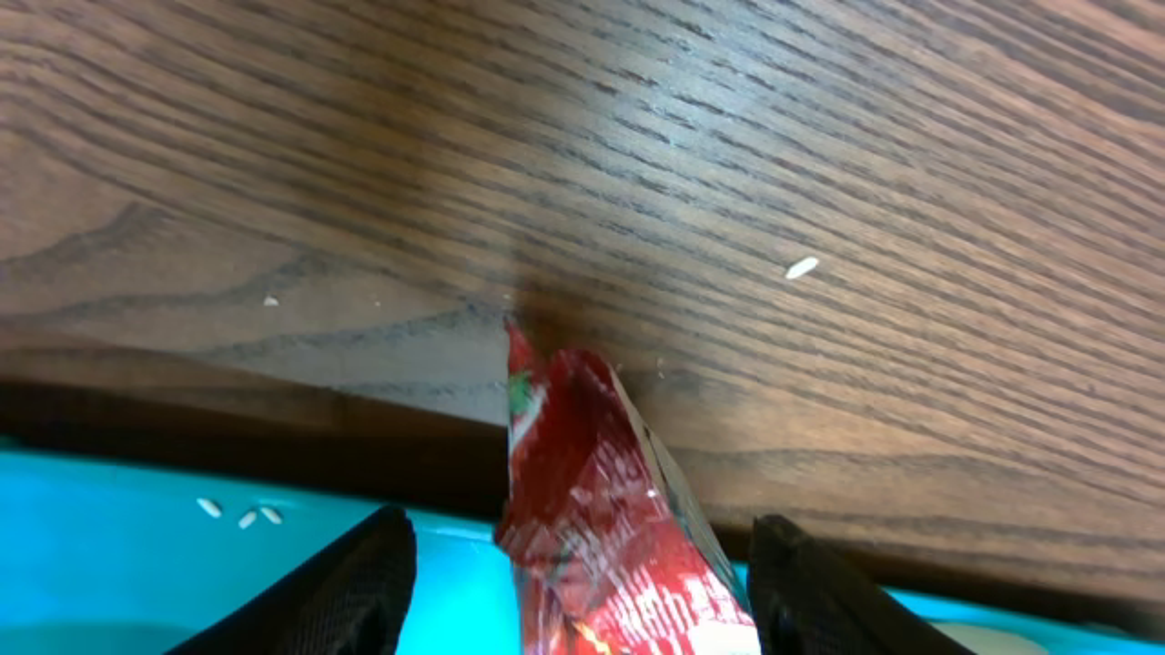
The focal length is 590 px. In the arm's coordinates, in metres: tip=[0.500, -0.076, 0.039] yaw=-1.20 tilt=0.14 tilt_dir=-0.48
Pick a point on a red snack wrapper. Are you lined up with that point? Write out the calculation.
Red snack wrapper: pixel (628, 584)
Spot straight below the gripper: (575, 516)
Offset right in the picture ≈ 0.009 m
Offset up in the picture ≈ -0.013 m
Picture right, in the arm's axes = (cos(yaw), sin(yaw)) = (cos(-1.20), sin(-1.20)) = (0.362, -0.932)
Picture up, in the arm's axes = (-sin(yaw), cos(yaw)) = (0.932, 0.362)
Move = offset right × picture right + offset up × picture up = 0.009 × (0.362, -0.932) + (-0.013) × (0.932, 0.362) = (-0.009, -0.013) m
New position = tip + move = (0.500, -0.076) + (-0.009, -0.013) = (0.491, -0.089) m
Length of the move = √((-0.009)² + (-0.013)²) = 0.016 m
Lined up (within 0.02 m)? 0.016 < 0.02, so yes
